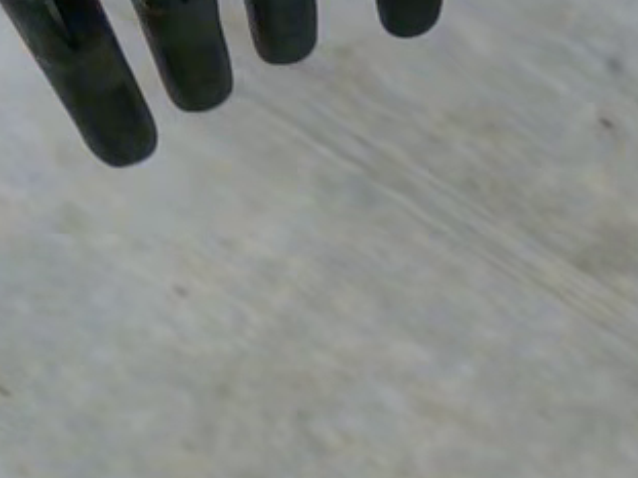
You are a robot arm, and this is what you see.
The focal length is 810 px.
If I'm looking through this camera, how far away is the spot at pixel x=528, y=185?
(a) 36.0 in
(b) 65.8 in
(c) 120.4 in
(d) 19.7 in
d
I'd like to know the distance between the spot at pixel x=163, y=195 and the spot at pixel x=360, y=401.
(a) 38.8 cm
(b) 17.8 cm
b
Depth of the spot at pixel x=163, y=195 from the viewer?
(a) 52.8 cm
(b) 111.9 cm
a
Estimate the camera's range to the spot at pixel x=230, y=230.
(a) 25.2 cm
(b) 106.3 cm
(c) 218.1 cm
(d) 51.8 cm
d
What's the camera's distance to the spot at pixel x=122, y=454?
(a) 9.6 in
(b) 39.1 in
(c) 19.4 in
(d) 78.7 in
c
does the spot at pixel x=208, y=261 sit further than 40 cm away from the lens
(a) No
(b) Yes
b
